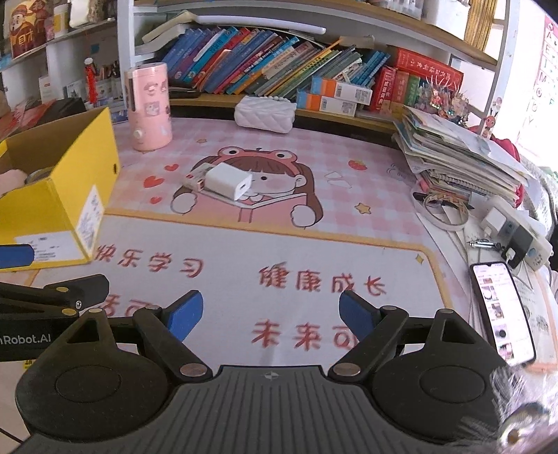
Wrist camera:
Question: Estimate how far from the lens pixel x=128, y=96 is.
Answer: 35.9cm

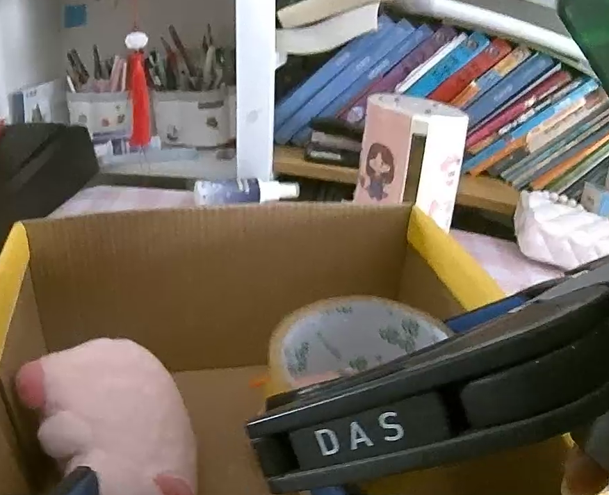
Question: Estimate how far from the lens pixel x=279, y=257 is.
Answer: 30.2cm

